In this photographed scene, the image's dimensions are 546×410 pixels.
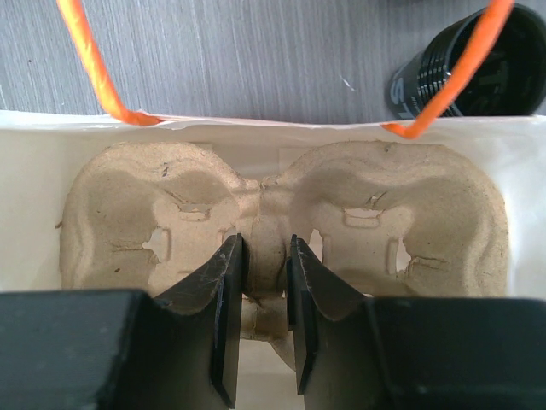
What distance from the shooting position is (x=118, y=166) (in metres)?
0.160

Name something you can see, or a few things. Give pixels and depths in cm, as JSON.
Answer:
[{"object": "pulp carrier", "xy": [171, 205], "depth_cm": 18.3}]

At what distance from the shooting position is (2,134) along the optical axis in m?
0.295

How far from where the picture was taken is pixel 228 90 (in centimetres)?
34.6

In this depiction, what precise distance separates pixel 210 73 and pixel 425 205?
265mm

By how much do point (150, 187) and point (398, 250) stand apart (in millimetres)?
132

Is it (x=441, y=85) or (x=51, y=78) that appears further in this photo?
(x=51, y=78)

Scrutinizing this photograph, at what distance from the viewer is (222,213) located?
0.180 m

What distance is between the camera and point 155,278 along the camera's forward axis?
0.612 feet

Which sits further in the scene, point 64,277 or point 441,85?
point 441,85

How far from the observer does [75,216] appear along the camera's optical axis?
163 mm

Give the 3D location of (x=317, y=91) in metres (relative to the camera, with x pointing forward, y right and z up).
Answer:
(0.357, 0.047, 0.120)

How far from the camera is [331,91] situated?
358 mm

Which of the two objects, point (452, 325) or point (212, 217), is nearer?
point (452, 325)

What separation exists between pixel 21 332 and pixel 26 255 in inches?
5.70

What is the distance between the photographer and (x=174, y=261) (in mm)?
187

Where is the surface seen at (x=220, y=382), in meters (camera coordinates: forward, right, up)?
(0.073, -0.012, -0.039)

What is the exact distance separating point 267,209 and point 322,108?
9.88 inches
